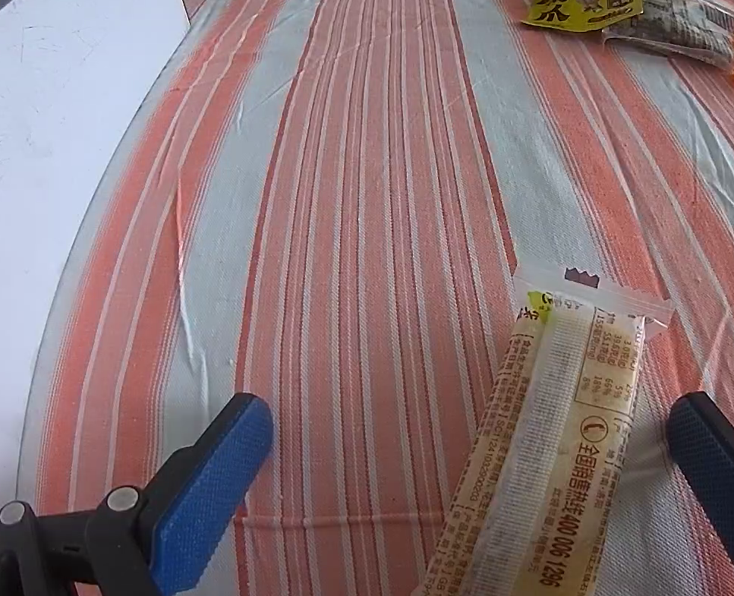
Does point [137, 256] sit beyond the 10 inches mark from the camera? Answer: Nope
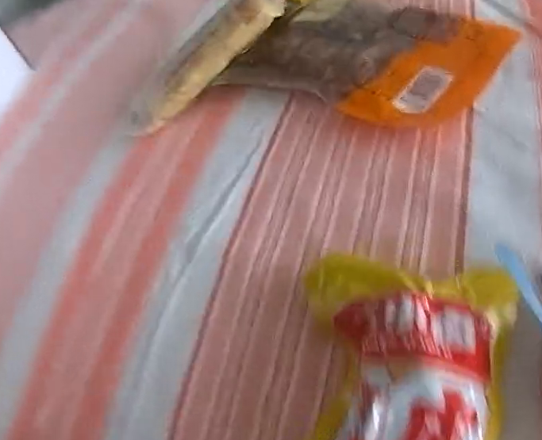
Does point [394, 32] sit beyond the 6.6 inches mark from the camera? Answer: Yep
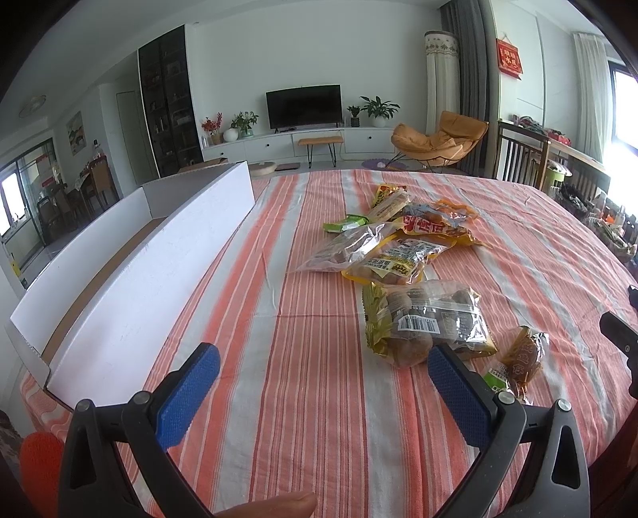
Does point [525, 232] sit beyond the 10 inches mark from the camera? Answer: Yep
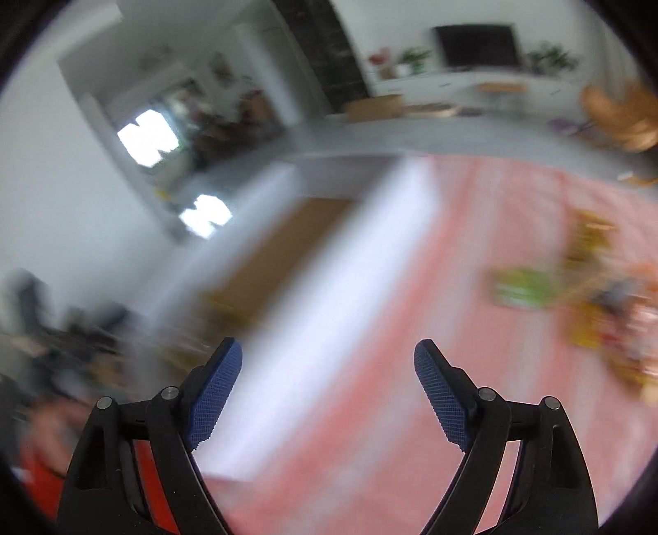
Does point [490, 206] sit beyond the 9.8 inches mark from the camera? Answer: Yep
